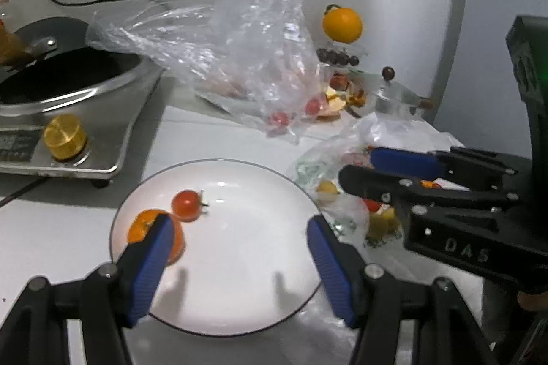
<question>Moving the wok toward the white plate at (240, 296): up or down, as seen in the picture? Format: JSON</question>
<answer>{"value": "down"}</answer>
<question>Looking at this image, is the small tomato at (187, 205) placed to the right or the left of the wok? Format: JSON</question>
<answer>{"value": "right"}</answer>
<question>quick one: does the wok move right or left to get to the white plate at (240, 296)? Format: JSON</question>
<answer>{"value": "right"}</answer>
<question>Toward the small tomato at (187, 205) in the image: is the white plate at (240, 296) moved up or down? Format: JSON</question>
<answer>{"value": "up"}</answer>
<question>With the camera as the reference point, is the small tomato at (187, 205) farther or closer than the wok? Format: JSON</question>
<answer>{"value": "closer"}</answer>
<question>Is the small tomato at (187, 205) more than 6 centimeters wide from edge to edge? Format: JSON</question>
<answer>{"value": false}</answer>
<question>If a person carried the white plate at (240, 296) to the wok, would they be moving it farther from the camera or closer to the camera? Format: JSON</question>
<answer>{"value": "farther"}</answer>
